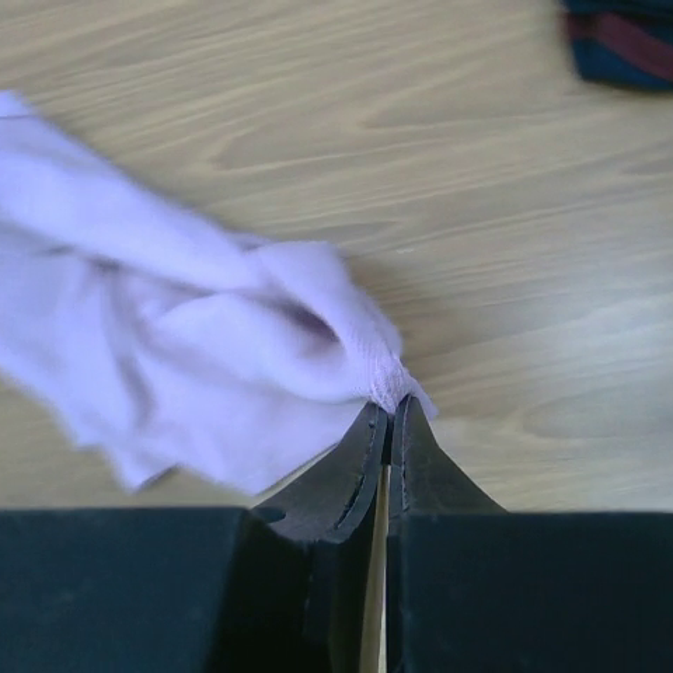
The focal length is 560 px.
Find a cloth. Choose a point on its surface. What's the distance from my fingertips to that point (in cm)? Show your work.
Where the fingertips would meet: at (394, 412), depth ~ 14.9 cm
Cloth: at (194, 347), depth ~ 36.1 cm
Forward = object depth - fingertip depth = 36.1 - 14.9 = 21.2 cm
Right of the fingertips ~ -13.8 cm
Down from the fingertips ~ -1.5 cm
Straight-line distance = sqrt(forward**2 + right**2 + down**2) = sqrt(21.2**2 + (-13.8)**2 + (-1.5)**2) = 25.3 cm
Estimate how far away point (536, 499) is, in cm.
32.9
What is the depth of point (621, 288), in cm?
33.0
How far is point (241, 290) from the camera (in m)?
0.35
